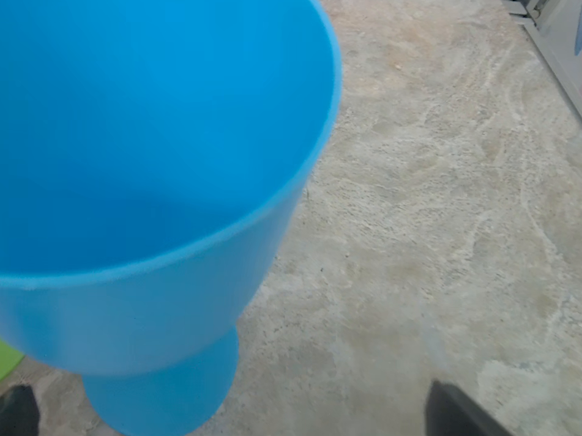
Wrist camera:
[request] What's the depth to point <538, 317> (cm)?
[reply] 25.2 cm.
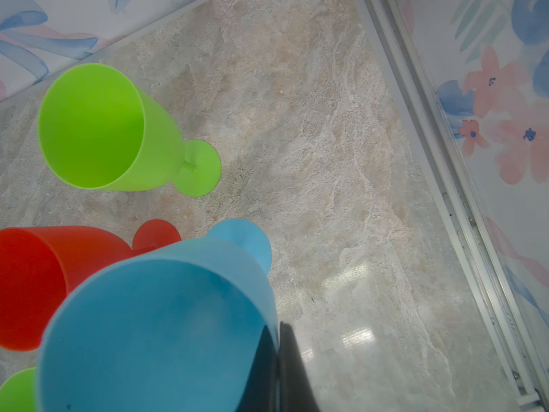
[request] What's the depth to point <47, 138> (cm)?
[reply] 17.5 cm.
